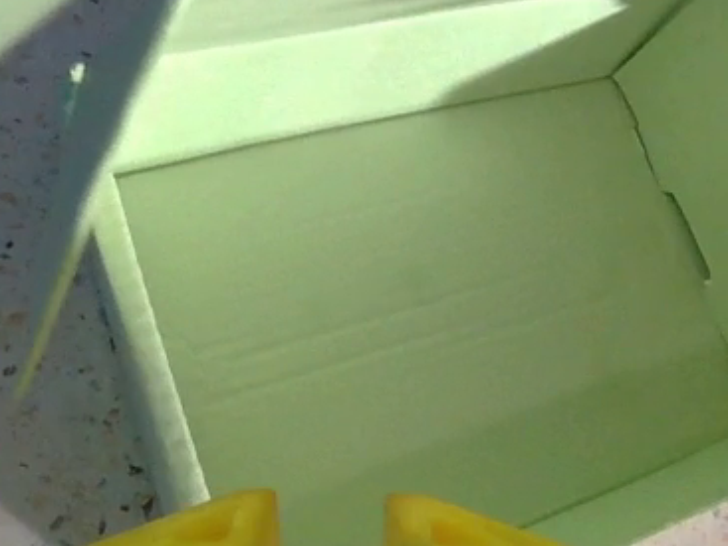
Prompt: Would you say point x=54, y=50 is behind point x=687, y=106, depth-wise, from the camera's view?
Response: No.

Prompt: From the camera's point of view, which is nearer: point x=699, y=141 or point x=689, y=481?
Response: point x=689, y=481

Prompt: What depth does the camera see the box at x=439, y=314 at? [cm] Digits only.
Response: 18.0

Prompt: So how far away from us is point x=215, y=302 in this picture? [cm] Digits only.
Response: 16.5

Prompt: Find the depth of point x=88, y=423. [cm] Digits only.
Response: 15.1

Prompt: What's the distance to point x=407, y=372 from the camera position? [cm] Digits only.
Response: 17.4

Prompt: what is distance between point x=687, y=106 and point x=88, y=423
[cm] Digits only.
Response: 16.0

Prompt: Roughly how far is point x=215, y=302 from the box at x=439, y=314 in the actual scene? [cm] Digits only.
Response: 5.2

